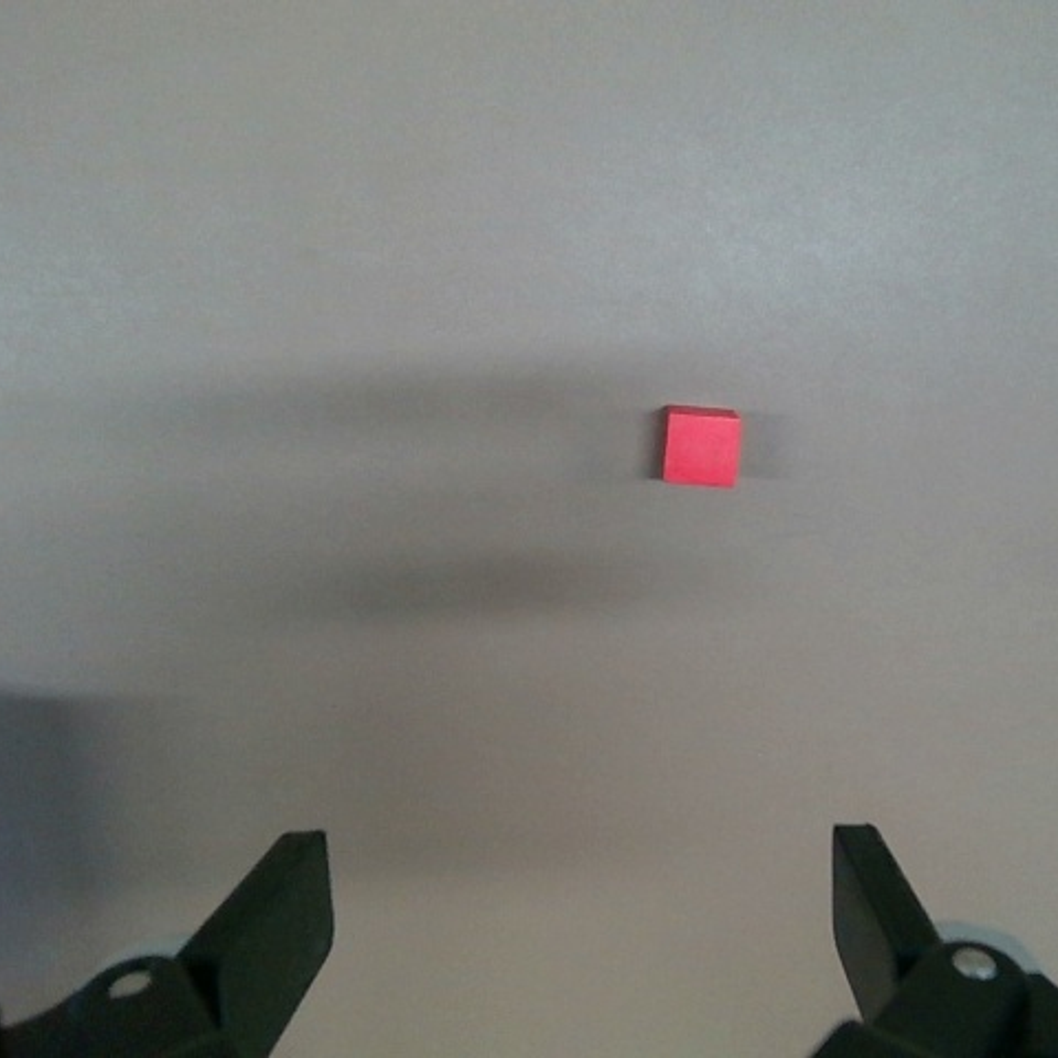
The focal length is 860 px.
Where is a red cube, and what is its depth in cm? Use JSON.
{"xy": [699, 448], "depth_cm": 42.1}
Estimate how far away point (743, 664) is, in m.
0.48
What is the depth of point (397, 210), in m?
0.42
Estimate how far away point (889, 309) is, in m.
0.43
